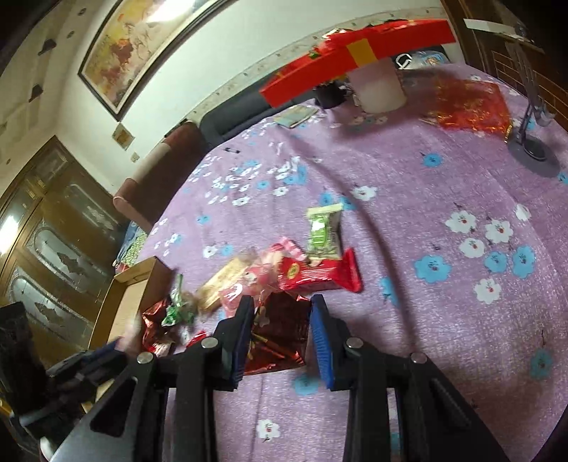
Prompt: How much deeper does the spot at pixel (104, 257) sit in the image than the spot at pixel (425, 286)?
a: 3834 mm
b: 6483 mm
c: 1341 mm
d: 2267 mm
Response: d

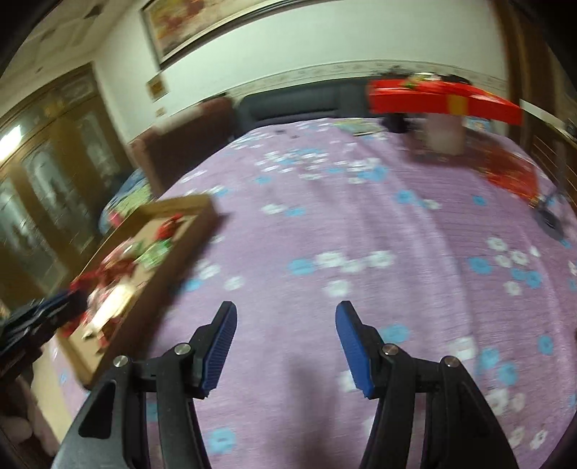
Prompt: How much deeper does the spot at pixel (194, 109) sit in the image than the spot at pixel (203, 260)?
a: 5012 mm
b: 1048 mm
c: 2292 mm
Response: b

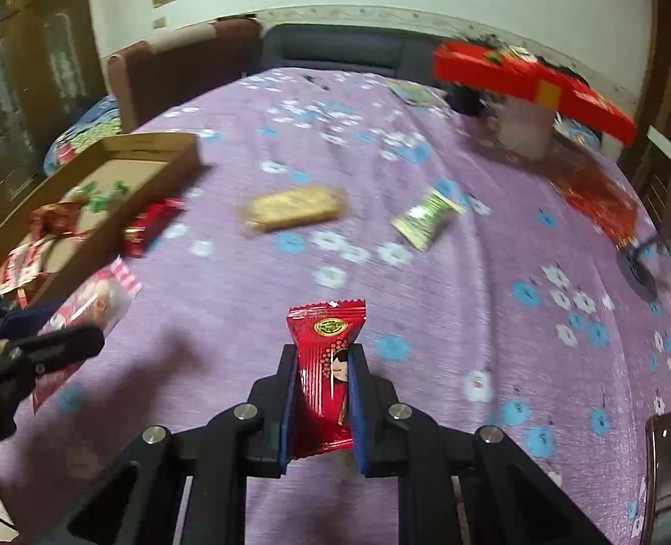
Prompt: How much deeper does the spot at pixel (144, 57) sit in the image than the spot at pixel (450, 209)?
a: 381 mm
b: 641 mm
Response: b

